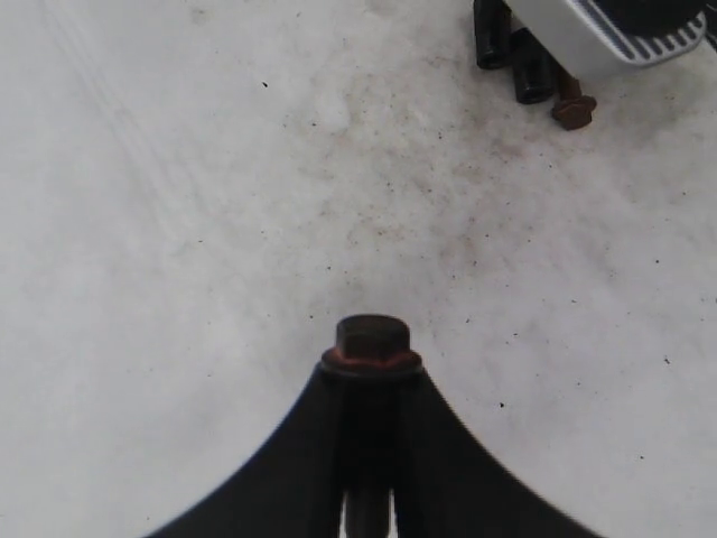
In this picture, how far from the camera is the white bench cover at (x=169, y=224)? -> Somewhere near 0.266 meters.
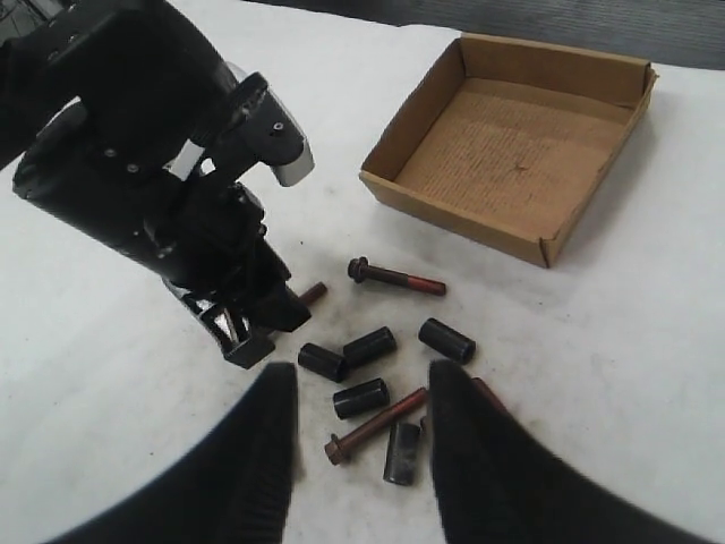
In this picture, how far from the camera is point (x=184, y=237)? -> Somewhere near 0.292 meters.
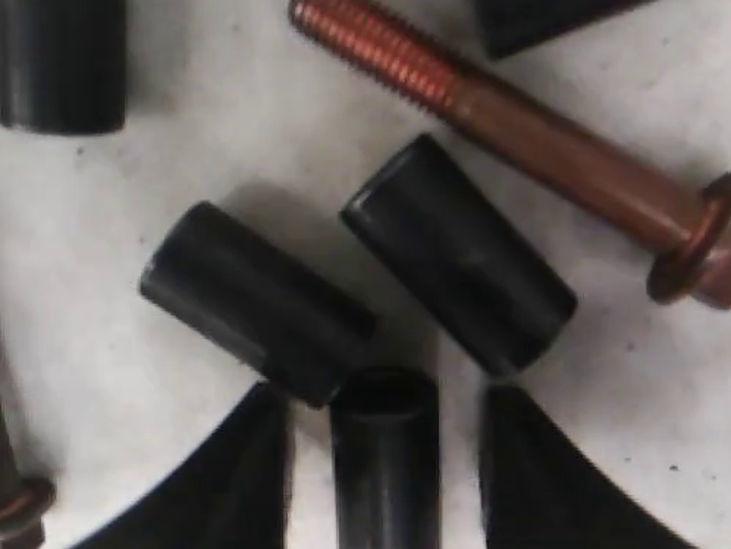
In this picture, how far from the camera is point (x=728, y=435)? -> Somewhere near 0.120 meters.
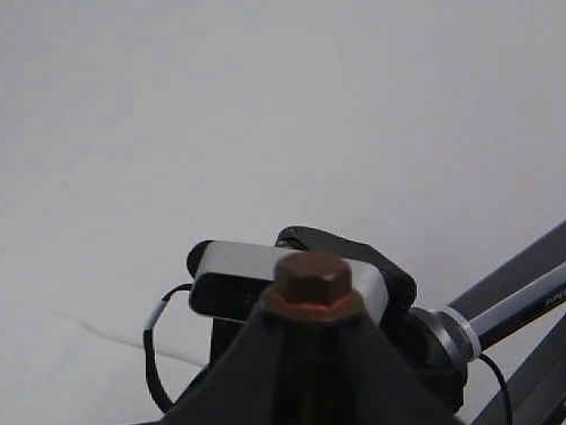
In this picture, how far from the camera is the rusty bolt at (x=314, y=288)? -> Somewhere near 0.103 meters.
